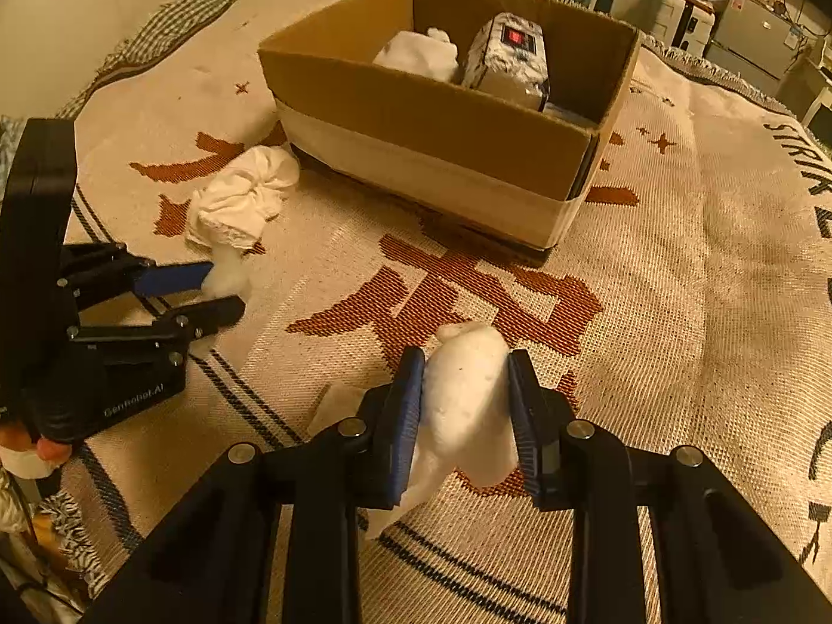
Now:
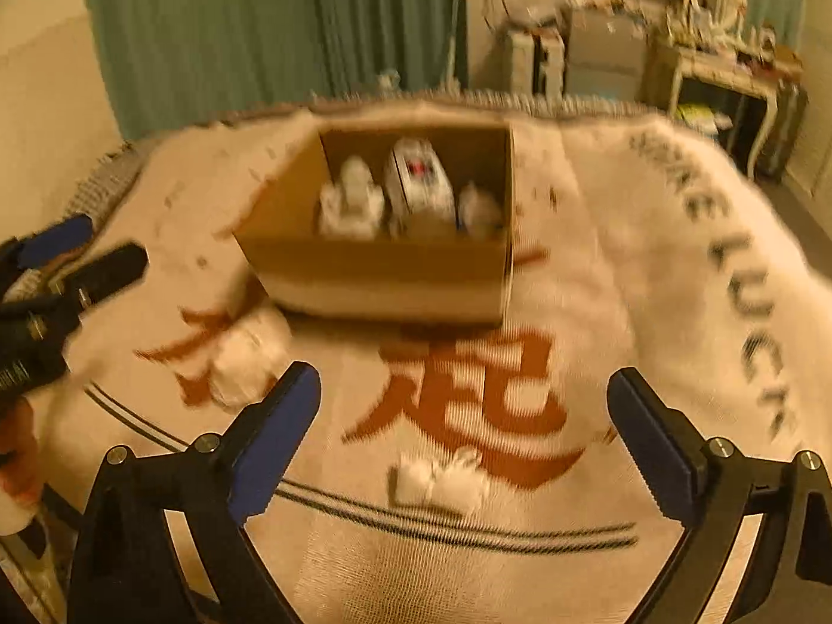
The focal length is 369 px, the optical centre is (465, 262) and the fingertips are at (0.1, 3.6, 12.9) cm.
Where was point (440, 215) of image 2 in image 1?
[520, 91]
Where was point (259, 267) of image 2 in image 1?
[277, 92]
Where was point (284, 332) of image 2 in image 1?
[290, 182]
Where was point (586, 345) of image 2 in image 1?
[640, 333]
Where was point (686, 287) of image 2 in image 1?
[790, 314]
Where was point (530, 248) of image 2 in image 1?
[616, 187]
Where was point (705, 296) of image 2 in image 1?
[808, 339]
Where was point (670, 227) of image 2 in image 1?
[792, 231]
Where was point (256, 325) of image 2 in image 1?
[260, 163]
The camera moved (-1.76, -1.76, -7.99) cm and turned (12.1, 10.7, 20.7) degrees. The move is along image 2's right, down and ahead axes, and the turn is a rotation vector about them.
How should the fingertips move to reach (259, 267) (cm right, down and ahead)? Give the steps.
In image 1: (277, 92)
Lens distortion: too large to triangulate
Estimated depth ≈ 26.9 cm
Right of the camera ≈ -16.9 cm
Down from the camera ≈ 0.4 cm
Offset = (right, down, depth) - fingertips = (-16.9, 0.4, 26.9) - (0.1, 3.6, 12.9) = (-17.0, -3.2, 14.0) cm
Between the fingers? no
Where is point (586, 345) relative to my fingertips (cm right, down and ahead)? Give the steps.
In image 1: (640, 333)
Lens distortion: too large to triangulate
Estimated depth ≈ 27.5 cm
Right of the camera ≈ 9.6 cm
Down from the camera ≈ 6.6 cm
Offset = (right, down, depth) - fingertips = (9.6, 6.6, 27.5) - (0.1, 3.6, 12.9) = (9.5, 3.0, 14.6) cm
Between the fingers? no
